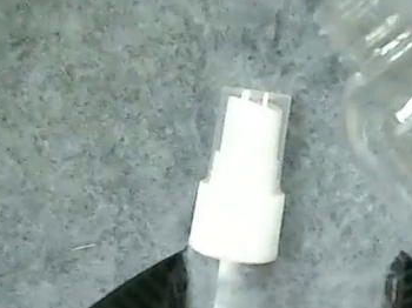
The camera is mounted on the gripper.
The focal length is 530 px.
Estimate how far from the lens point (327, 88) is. Approx. 13.7 cm.
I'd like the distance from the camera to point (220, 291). Approx. 15.2 cm.
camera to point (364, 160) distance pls Approx. 13.8 cm.
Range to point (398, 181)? Approx. 13.7 cm.
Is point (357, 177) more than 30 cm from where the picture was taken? No.
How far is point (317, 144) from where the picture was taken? Approx. 14.0 cm.
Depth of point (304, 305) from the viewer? Approx. 14.7 cm.
